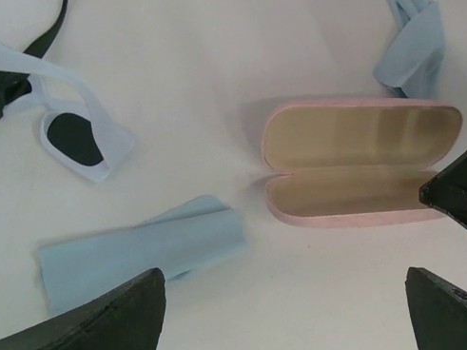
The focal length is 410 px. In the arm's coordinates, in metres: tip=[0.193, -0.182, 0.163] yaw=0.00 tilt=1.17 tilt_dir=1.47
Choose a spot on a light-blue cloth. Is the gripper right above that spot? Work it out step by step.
Light-blue cloth: at (185, 240)
Spot straight below the gripper: (241, 314)
Gap right in the picture ≈ -0.042 m
Gap up in the picture ≈ 0.052 m
Picture right, in the arm's axes = (cos(yaw), sin(yaw)) = (cos(0.00), sin(0.00)) = (1.000, 0.000)
Picture up, in the arm's axes = (-sin(yaw), cos(yaw)) = (0.000, 1.000)
Move = gap right × picture right + gap up × picture up = -0.042 × (1.000, 0.000) + 0.052 × (0.000, 1.000) = (-0.042, 0.052) m
Goal = tip + move = (0.193, -0.182) + (-0.042, 0.052) = (0.151, -0.130) m
Distance to move = √((-0.042)² + 0.052²) = 0.067 m
Lined up (within 0.02 m)? 0.067 ≥ 0.02, so no
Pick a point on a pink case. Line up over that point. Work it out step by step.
Pink case: at (351, 149)
Spot straight below the gripper: (241, 314)
Gap right in the picture ≈ 0.082 m
Gap up in the picture ≈ 0.126 m
Picture right, in the arm's axes = (cos(yaw), sin(yaw)) = (cos(0.00), sin(0.00)) = (1.000, 0.000)
Picture up, in the arm's axes = (-sin(yaw), cos(yaw)) = (0.000, 1.000)
Move = gap right × picture right + gap up × picture up = 0.082 × (1.000, 0.000) + 0.126 × (0.000, 1.000) = (0.082, 0.126) m
Goal = tip + move = (0.193, -0.182) + (0.082, 0.126) = (0.275, -0.056) m
Distance to move = √(0.082² + 0.126²) = 0.150 m
Lined up already (within 0.02 m)? 0.150 ≥ 0.02, so no
